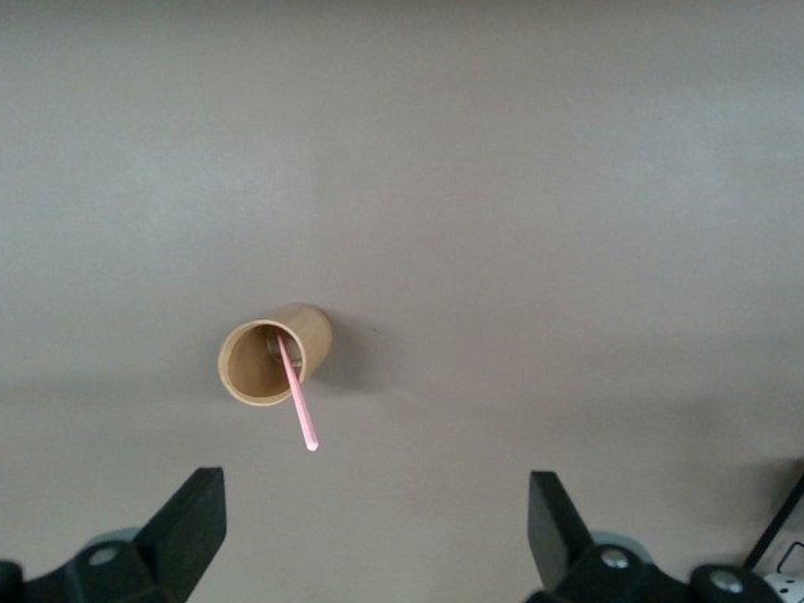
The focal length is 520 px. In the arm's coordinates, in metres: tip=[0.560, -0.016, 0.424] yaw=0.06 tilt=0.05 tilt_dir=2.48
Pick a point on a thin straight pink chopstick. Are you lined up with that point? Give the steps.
Thin straight pink chopstick: pixel (311, 439)
Where the gripper would land: (418, 317)
Offset right in the picture ~ -0.080 m
Offset up in the picture ~ -0.072 m
Picture right, in the arm's axes = (cos(yaw), sin(yaw)) = (cos(0.06), sin(0.06)) = (0.998, 0.060)
Picture up, in the arm's axes = (-sin(yaw), cos(yaw)) = (-0.060, 0.998)
Move = offset right * picture right + offset up * picture up = -0.080 * (0.998, 0.060) + (-0.072) * (-0.060, 0.998) = (-0.076, -0.077) m
New position = tip + move = (0.560, -0.016) + (-0.076, -0.077) = (0.484, -0.093) m
Distance to move = sqrt((-0.076)**2 + (-0.077)**2) = 0.108 m
Lined up (within 0.02 m)? 0.108 >= 0.02, so no
